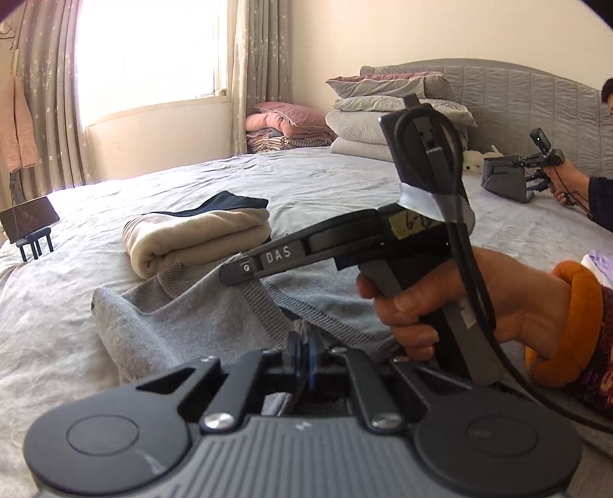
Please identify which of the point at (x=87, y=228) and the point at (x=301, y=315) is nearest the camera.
the point at (x=301, y=315)
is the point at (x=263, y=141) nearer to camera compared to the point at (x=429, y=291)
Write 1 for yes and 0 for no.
0
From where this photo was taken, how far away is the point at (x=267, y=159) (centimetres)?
128.6 centimeters
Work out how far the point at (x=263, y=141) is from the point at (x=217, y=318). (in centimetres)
223.5 centimeters
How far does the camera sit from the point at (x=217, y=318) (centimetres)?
21.0 centimeters
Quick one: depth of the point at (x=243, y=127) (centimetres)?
221.3 centimeters
